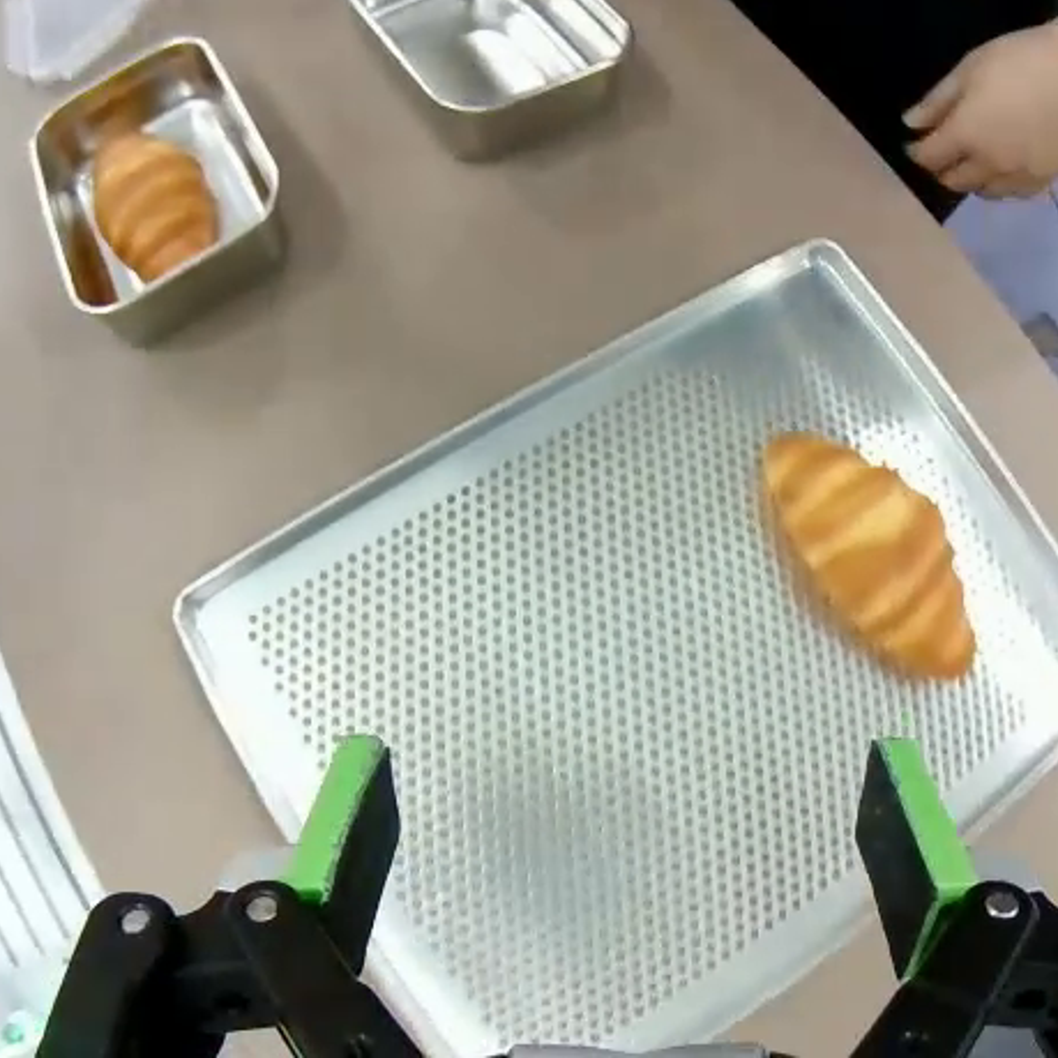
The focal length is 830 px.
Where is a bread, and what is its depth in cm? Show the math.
Pixel: (867, 538)
Opposite edges: (804, 434), (957, 675)
Apparent size = √((957 − 804)² + (675 − 434)²) = 285 px
True size ≈ 13.8 cm
Distance from the camera = focal length × true size / apparent size = 830 × 13.8 / 285 = 40.2 cm
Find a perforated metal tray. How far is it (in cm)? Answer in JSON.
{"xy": [549, 602], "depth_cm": 39.1}
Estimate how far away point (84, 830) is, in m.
0.335
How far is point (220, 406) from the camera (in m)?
0.400
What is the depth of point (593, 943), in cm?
35.0
